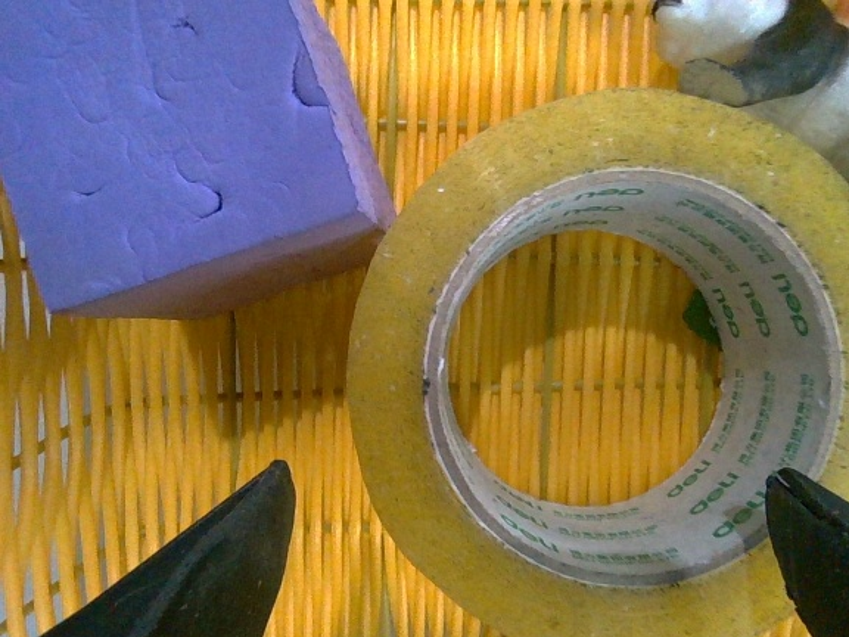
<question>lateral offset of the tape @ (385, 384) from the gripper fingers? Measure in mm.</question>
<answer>The sideways correction needed to align the end effector with the tape @ (385, 384) is 25 mm to the left.</answer>
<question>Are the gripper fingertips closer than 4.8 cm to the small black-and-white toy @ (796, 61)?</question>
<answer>no</answer>
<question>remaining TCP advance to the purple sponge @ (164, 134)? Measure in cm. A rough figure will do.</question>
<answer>Only counting the approach direction, the purple sponge @ (164, 134) is forward of the fingertip plane by 3 cm.</answer>
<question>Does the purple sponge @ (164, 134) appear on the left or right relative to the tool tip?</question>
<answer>Relative to the end effector, the purple sponge @ (164, 134) falls on the left.</answer>
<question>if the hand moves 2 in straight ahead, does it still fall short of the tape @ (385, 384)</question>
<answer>no</answer>
